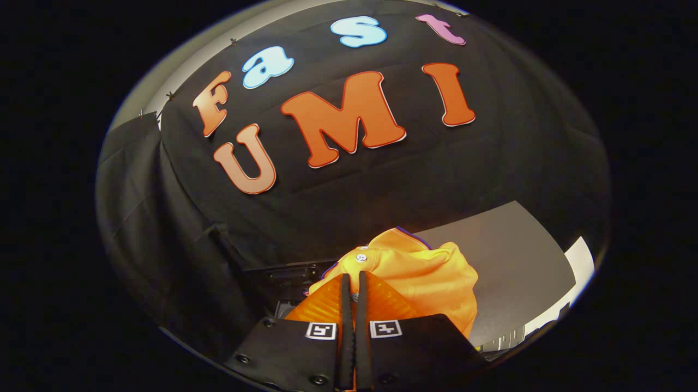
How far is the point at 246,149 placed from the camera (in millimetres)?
620

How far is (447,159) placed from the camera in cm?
60.7

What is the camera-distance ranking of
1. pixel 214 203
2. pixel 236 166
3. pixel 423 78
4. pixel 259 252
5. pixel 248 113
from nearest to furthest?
pixel 423 78 < pixel 248 113 < pixel 236 166 < pixel 214 203 < pixel 259 252

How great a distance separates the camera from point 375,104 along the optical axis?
0.52 m

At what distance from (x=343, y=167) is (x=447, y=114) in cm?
46.8

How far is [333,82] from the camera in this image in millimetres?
477

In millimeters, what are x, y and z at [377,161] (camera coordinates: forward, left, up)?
(633, -87, 158)

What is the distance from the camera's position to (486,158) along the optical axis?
581 mm

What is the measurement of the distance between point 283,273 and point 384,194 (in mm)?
504

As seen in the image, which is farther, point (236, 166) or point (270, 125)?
point (236, 166)

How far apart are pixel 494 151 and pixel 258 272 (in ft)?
3.49

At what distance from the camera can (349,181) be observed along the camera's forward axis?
0.68m

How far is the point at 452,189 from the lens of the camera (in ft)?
2.20

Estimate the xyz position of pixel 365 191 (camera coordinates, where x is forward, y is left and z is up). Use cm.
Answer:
(70.3, -4.7, 3.1)

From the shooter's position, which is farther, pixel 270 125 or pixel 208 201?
pixel 208 201

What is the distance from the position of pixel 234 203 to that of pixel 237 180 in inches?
6.78

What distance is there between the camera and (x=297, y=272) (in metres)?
0.39
